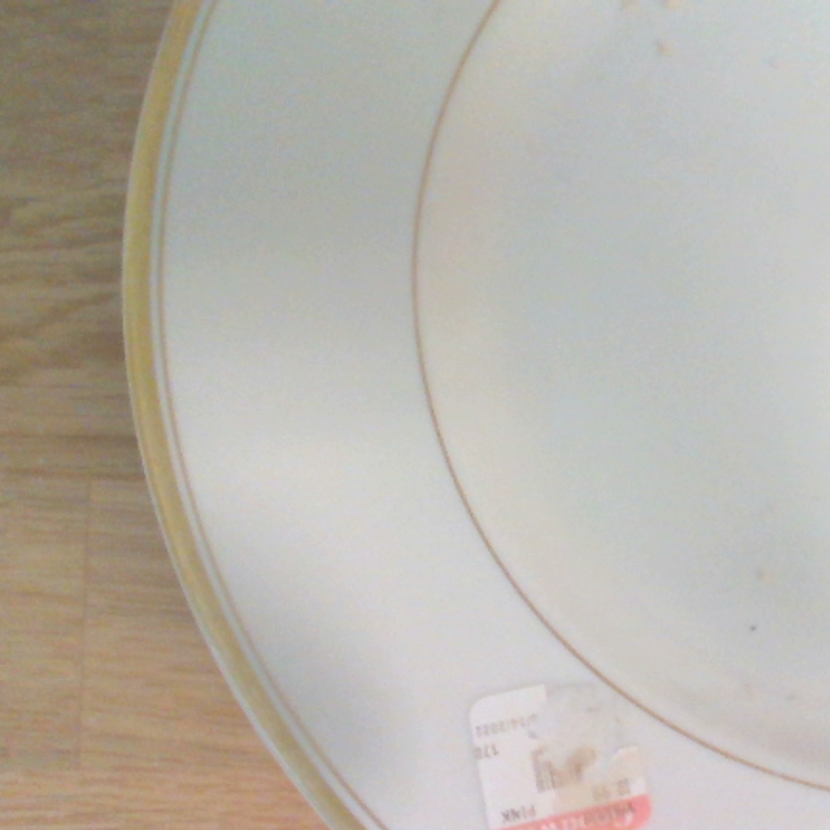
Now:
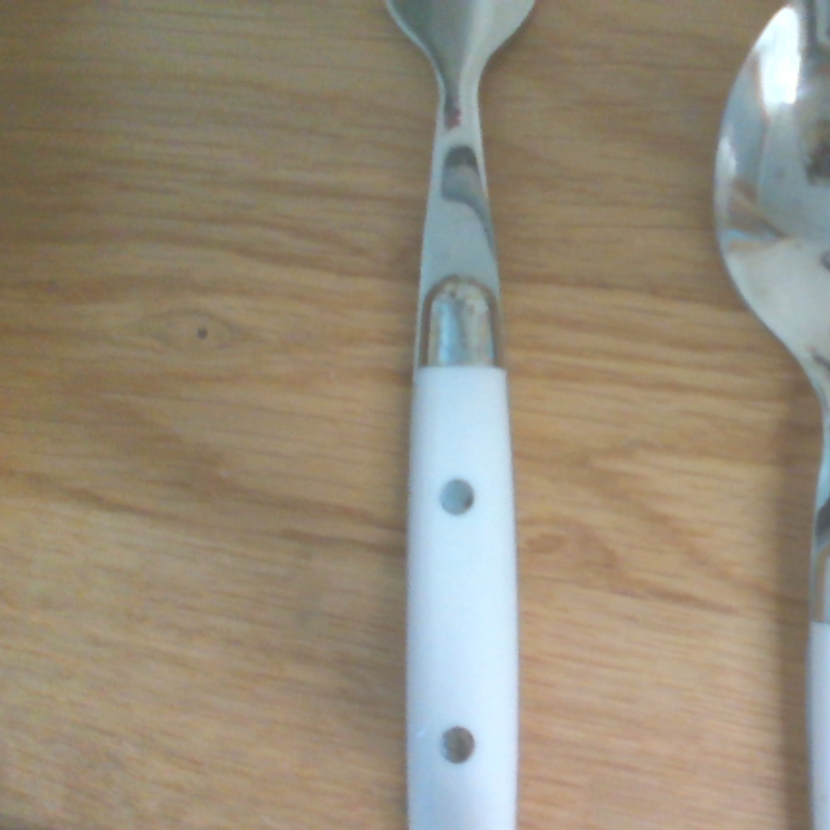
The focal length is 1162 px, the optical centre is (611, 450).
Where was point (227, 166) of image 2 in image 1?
out of view
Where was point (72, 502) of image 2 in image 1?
out of view
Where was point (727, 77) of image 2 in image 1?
out of view
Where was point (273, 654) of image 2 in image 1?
out of view
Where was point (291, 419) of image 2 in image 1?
out of view
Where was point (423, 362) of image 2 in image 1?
out of view
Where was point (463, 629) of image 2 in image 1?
out of view
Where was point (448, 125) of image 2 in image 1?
out of view
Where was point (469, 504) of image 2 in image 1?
out of view
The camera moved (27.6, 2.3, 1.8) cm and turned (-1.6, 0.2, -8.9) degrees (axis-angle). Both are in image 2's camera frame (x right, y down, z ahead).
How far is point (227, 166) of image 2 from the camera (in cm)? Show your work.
In image 1: out of view, so can't triangulate
Depth ≈ 18.4 cm
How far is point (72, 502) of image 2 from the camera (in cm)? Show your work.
In image 1: out of view, so can't triangulate
Depth ≈ 18.1 cm
